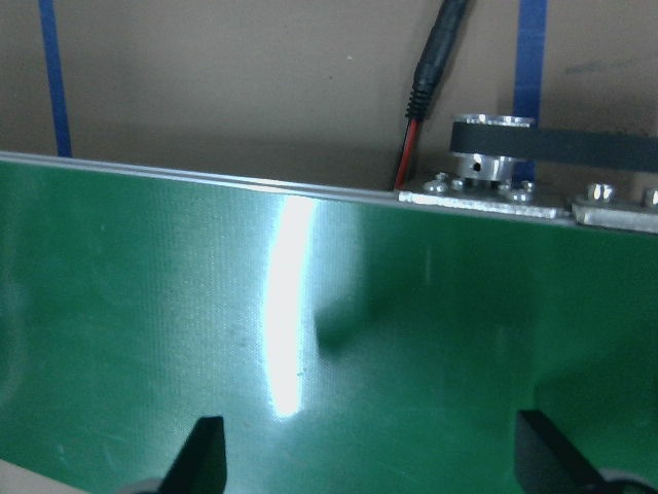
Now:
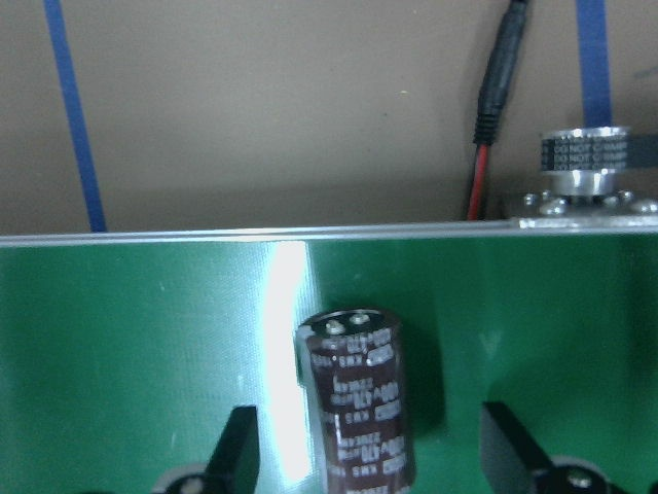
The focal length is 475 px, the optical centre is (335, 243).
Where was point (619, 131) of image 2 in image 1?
[520, 122]
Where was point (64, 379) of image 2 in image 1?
[4, 284]
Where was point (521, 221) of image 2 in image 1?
[401, 194]
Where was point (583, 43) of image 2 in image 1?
[522, 31]
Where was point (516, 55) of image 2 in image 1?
[456, 35]
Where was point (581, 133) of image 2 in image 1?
[484, 119]
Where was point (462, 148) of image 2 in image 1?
[397, 120]
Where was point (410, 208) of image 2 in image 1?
[344, 172]
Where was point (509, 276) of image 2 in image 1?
[383, 243]
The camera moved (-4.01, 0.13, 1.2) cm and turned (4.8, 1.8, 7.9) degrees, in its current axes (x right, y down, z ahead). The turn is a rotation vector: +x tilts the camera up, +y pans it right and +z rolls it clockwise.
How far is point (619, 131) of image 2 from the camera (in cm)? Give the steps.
Same point in image 1: (520, 122)
Lens distortion: small
Corrected for the turn = (520, 122) rotated by (-4.8, -1.8, -7.9) degrees = (485, 142)
Disparity in x = 485 - 619 = -134 px
Pixels from centre = 485 - 335 = 150 px
Depth = (focal length * move right - pixels from centre * move ahead) / disparity = (475 * (-4.01) - 150 * 1.2) / (-134) = (-1904.75 - 180) / (-134) = -2084.75 / (-134) = 15.6 cm
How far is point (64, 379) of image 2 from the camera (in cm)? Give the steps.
Same point in image 1: (4, 284)
Lens distortion: small
Corrected for the turn = (4, 284) rotated by (-4.8, -1.8, -7.9) degrees = (-12, 374)
Disparity in x = -12 - 64 = -76 px
Pixels from centre = -12 - 335 = -347 px
Depth = (focal length * move right - pixels from centre * move ahead) / disparity = (475 * (-4.01) - (-347) * 1.2) / (-76) = (-1904.75 - (-416.4)) / (-76) = -1488.35 / (-76) = 19.6 cm
